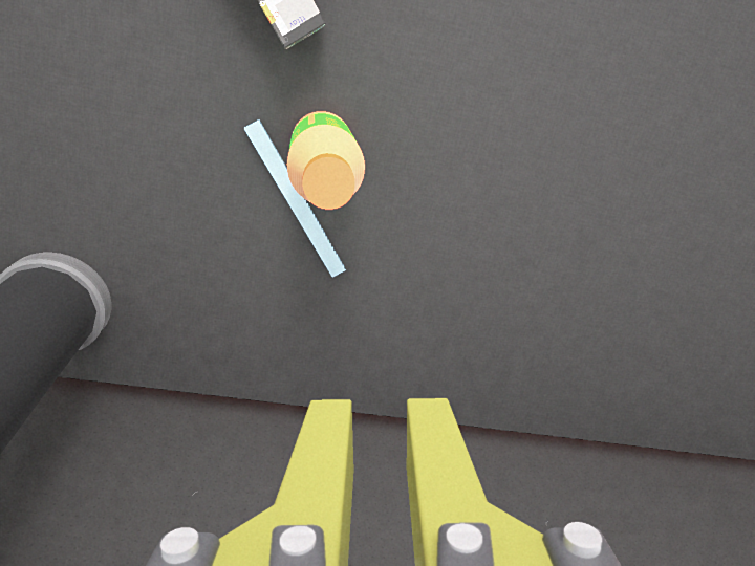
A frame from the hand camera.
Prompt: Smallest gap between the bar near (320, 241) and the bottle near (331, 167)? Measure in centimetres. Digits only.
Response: 1.1

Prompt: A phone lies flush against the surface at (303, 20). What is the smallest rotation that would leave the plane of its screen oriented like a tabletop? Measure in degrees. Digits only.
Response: 0

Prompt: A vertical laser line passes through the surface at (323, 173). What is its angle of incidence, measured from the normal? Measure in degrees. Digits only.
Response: 0

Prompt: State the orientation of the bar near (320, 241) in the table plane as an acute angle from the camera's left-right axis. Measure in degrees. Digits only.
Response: 63

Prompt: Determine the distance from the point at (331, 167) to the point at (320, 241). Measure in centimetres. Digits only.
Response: 17.7

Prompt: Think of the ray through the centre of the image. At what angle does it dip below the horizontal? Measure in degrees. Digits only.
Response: 66

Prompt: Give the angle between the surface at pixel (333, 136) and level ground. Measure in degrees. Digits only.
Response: 69

